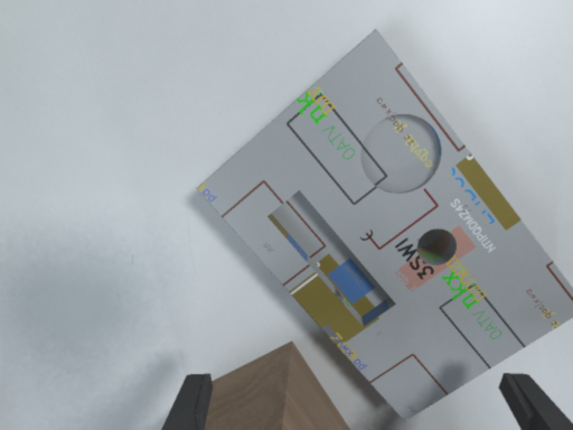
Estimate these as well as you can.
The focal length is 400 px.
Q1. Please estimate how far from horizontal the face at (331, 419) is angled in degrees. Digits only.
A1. 90

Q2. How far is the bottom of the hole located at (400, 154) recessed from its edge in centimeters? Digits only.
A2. 0.4

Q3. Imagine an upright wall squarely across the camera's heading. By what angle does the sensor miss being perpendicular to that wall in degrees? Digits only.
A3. 15

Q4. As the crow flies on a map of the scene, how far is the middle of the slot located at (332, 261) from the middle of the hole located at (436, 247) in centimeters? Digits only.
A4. 4.1

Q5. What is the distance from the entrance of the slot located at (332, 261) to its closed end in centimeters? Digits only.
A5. 0.9

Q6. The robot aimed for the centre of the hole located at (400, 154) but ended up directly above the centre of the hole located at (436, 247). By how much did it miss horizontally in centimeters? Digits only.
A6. 4.0

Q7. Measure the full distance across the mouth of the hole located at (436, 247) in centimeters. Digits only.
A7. 1.5

